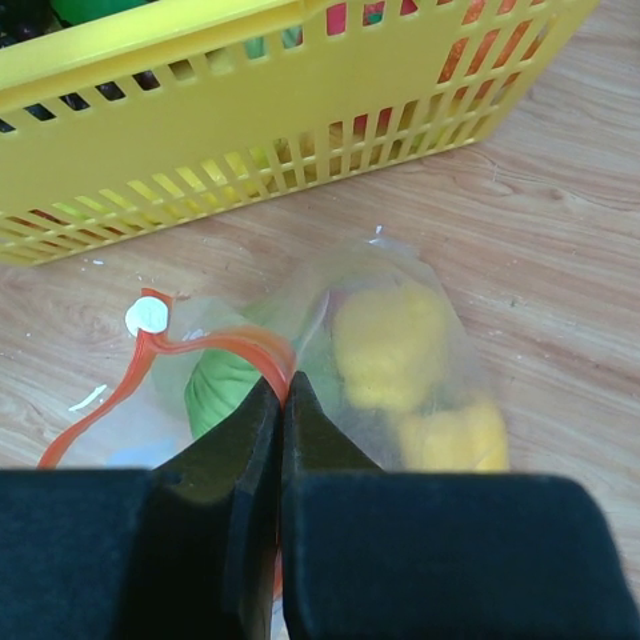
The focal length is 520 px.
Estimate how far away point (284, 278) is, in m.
0.394
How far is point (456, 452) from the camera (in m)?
0.294
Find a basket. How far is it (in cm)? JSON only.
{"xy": [242, 103], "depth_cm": 24.5}
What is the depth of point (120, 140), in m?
0.250
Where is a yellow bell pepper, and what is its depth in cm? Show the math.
Location: (390, 332)
Edge pixels: (333, 345), (448, 349)
Apparent size = √((448 - 333)² + (349 - 345)²) = 115 px
True size ≈ 7.2 cm
Depth = focal length · true size / apparent size = 520 · 7.2 / 115 = 32.6 cm
